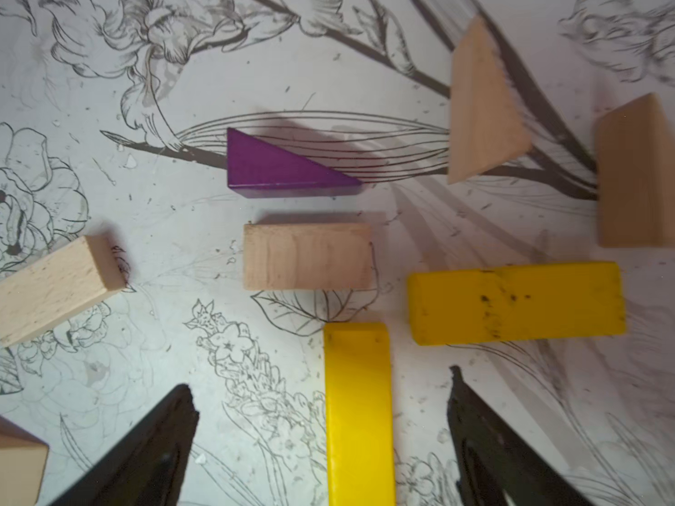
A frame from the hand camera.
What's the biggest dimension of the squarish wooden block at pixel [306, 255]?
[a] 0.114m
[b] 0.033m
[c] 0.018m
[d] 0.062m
d
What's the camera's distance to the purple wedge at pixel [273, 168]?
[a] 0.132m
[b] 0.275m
a
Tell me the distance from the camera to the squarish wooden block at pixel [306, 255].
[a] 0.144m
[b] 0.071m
a
